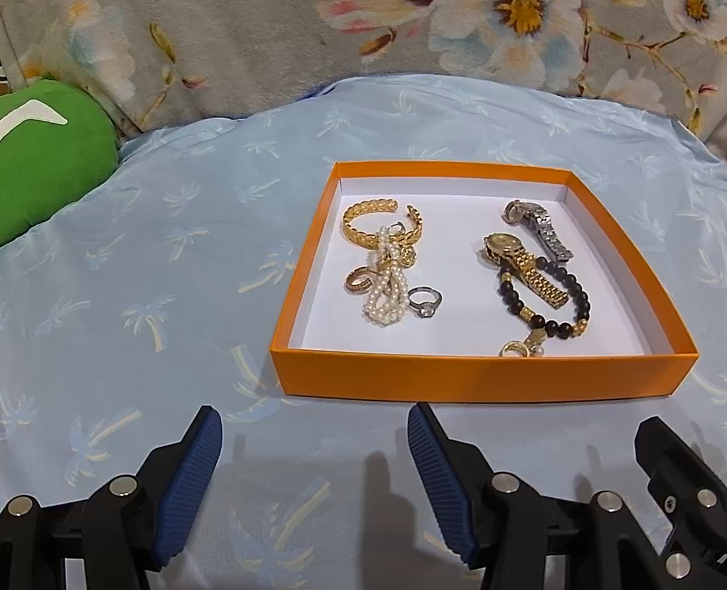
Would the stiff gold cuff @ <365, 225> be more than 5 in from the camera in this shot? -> yes
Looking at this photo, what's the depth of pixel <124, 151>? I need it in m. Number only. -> 0.477
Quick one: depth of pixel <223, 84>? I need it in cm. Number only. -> 44.4
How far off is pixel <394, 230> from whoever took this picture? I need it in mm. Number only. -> 269
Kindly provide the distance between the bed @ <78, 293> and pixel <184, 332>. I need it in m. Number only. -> 0.126
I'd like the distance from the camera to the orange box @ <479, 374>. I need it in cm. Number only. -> 14.4
